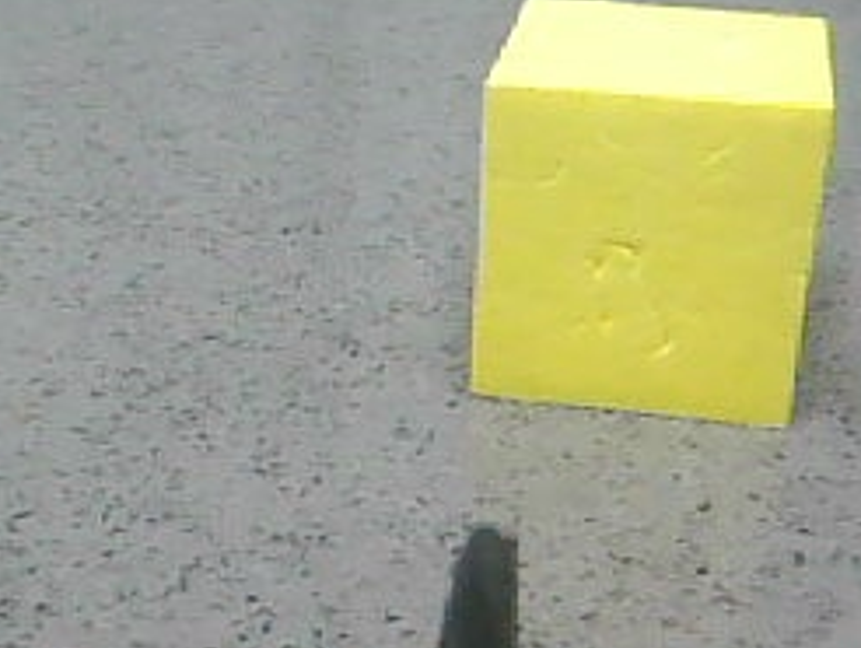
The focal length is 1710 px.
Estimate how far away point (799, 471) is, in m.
0.304
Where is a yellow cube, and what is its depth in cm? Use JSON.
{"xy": [659, 138], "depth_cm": 29.6}
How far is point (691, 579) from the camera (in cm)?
27.2
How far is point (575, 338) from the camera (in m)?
0.316
